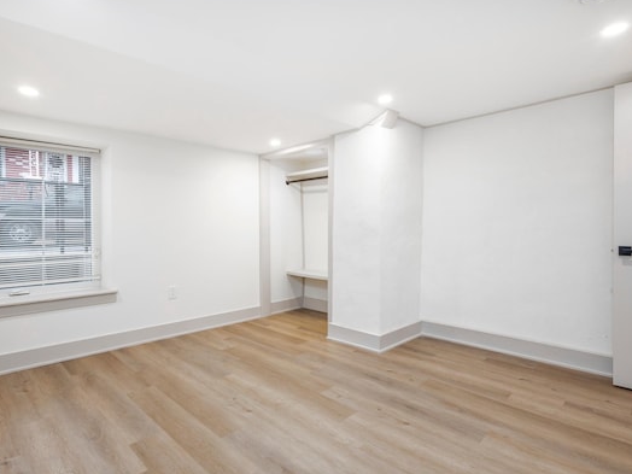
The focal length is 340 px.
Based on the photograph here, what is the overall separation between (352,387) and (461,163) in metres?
2.46

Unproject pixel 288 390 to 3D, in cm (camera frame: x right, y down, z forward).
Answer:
(-21, 113, 254)

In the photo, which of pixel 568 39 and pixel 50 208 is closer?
pixel 568 39

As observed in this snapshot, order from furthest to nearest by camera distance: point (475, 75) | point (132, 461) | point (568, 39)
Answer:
1. point (475, 75)
2. point (568, 39)
3. point (132, 461)

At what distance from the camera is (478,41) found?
2.08 m

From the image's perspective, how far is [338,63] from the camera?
231 cm

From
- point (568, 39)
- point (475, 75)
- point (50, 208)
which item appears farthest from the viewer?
point (50, 208)

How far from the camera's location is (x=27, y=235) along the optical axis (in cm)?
301

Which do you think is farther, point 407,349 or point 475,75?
point 407,349

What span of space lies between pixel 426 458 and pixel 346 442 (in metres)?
0.42

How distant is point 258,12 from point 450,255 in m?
2.92

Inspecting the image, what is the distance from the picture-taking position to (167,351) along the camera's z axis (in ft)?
10.7

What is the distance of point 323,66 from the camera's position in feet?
7.74

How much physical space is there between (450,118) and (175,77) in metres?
2.66

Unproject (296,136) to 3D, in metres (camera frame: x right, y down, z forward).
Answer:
(-0.23, -1.10, 3.75)

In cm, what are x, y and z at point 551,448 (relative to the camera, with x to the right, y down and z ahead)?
(127, 114, 194)

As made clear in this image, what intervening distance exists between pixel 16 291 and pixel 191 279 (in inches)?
61.2

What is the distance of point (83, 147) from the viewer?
330 cm

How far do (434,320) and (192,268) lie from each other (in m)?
2.77

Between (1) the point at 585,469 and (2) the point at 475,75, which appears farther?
(2) the point at 475,75

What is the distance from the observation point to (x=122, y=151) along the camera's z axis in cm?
335

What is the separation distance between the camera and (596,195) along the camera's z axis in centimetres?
291

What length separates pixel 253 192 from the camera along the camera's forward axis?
4.51m
